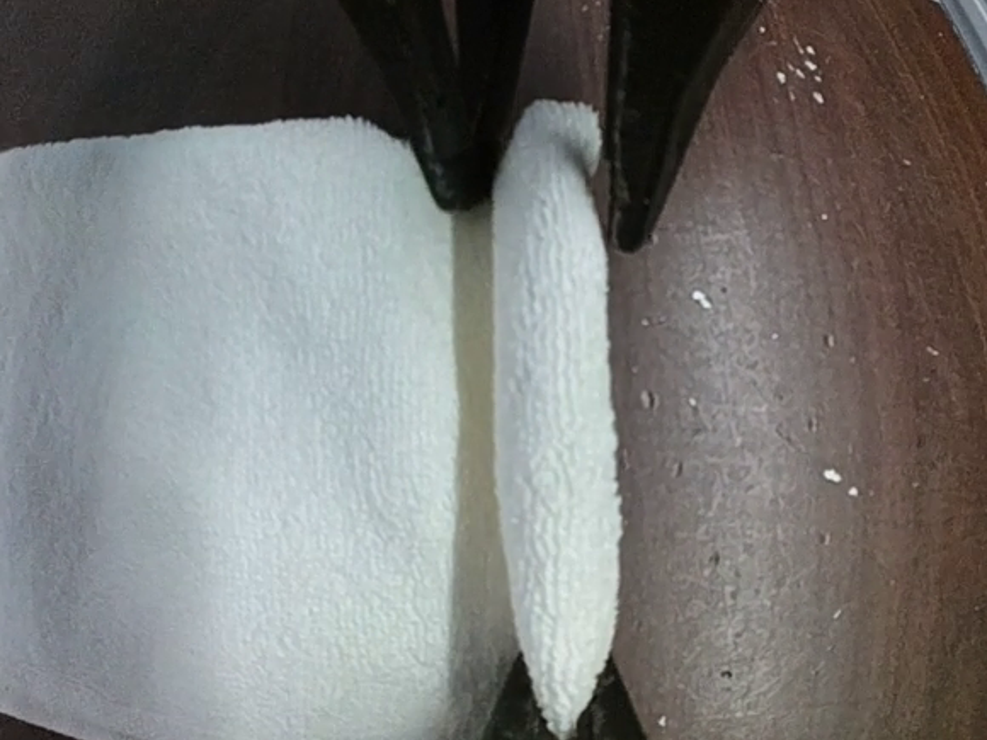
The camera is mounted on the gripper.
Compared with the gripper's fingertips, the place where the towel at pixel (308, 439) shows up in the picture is higher.
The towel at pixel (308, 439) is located 62 mm from the end effector's fingertips.
